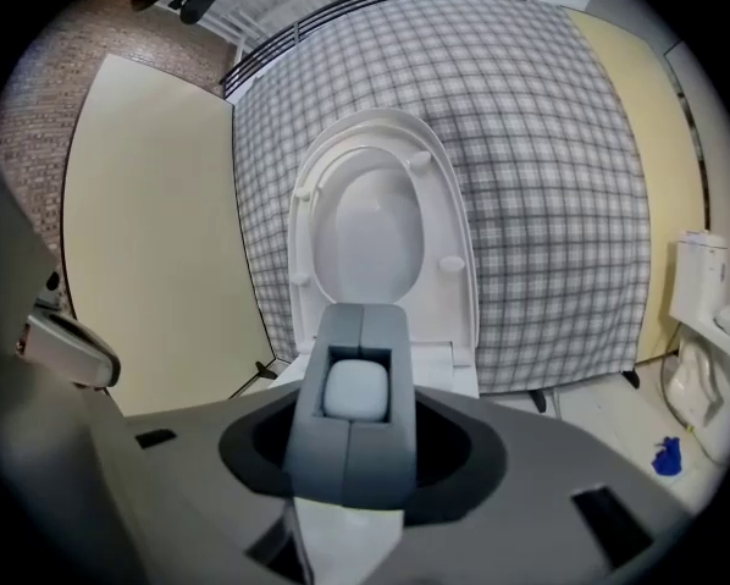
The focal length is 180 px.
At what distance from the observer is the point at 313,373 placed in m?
0.08

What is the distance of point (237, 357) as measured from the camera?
0.87 meters

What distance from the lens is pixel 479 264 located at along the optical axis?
511 millimetres

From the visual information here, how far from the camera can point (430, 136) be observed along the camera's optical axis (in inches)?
10.97

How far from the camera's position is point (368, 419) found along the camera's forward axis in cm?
6.5

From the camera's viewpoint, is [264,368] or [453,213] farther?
[264,368]

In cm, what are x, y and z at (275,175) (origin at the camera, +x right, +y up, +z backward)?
(-40.9, 54.1, -71.2)

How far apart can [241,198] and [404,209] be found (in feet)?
3.39

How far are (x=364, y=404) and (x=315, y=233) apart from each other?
1.232 feet

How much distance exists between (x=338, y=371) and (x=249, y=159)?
1.20 meters

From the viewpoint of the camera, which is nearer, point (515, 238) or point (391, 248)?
point (391, 248)

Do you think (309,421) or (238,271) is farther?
(238,271)

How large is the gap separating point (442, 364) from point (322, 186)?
1.397ft

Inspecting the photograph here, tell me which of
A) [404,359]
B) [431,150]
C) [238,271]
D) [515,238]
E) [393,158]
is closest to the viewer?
[404,359]

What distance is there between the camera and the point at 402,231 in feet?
1.19

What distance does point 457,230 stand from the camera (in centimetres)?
27.6

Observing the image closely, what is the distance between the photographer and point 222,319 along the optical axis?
0.82m

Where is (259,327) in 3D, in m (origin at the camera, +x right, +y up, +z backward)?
(-0.652, -0.220, -1.035)

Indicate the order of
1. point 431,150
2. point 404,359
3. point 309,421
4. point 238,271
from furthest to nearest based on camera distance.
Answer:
point 238,271, point 431,150, point 404,359, point 309,421

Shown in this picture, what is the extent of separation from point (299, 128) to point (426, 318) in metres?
0.86

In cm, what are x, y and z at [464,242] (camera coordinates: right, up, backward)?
(15.9, 8.0, -27.1)

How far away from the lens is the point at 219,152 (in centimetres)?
73.9

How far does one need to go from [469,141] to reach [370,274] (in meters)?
0.51
